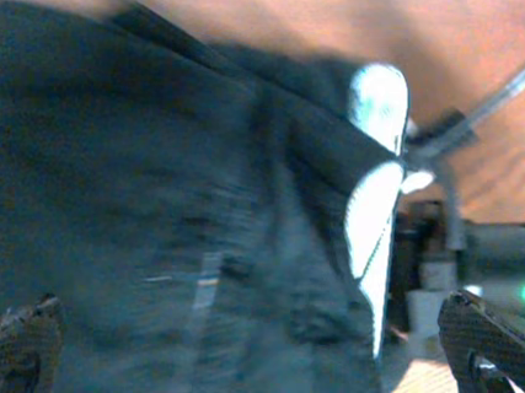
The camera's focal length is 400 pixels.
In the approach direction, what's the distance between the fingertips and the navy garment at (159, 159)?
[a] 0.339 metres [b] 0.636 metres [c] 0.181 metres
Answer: [c] 0.181 metres
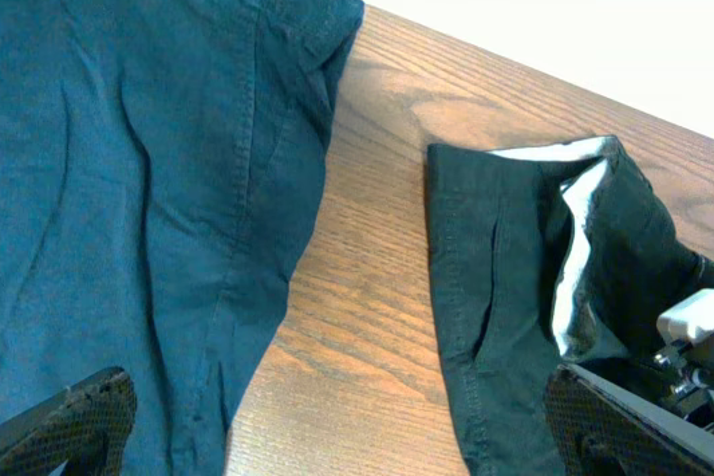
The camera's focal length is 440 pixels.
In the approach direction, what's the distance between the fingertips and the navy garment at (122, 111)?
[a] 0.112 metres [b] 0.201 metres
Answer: [b] 0.201 metres
